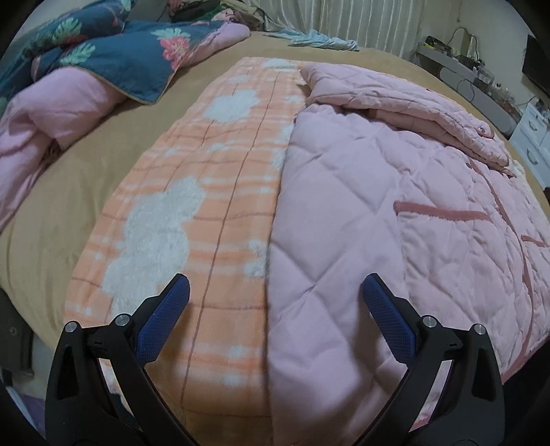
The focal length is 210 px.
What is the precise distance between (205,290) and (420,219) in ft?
0.558

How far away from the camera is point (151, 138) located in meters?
0.275

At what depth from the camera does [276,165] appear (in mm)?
214

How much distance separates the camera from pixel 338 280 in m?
0.113

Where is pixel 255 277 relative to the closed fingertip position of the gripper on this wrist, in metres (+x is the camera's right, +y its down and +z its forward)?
(-0.013, 0.004, 0.006)

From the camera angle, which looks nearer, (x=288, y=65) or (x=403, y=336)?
(x=403, y=336)

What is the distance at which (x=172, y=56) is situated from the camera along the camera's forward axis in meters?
0.377

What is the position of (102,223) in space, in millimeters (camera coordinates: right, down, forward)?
(-180, 5, 167)

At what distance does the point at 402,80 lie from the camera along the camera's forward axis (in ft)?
0.984

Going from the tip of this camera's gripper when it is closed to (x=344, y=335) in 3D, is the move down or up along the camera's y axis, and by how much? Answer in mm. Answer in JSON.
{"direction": "down", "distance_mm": 28}

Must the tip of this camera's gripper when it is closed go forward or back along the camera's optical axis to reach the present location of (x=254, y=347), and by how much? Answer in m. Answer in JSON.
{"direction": "back", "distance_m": 0.020}

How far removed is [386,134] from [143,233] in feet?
0.941

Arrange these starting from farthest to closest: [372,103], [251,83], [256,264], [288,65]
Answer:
[288,65], [251,83], [372,103], [256,264]

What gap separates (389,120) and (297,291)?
0.922 feet

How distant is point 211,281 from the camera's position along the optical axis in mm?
138

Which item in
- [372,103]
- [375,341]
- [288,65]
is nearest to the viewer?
[375,341]

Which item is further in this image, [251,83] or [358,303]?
[251,83]

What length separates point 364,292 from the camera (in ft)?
0.342

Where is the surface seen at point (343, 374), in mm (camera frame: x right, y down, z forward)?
(35, 81, 83)

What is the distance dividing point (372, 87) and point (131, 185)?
1.193 ft

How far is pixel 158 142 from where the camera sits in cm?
25.3

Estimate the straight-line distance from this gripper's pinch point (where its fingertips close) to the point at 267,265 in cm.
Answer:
1.1

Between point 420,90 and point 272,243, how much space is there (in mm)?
407

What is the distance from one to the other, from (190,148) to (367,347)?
0.275 m

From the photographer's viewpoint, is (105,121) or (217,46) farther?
(217,46)

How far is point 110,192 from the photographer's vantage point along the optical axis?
200 millimetres

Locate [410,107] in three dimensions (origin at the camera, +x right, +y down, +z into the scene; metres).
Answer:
(0.195, -0.159, 0.226)
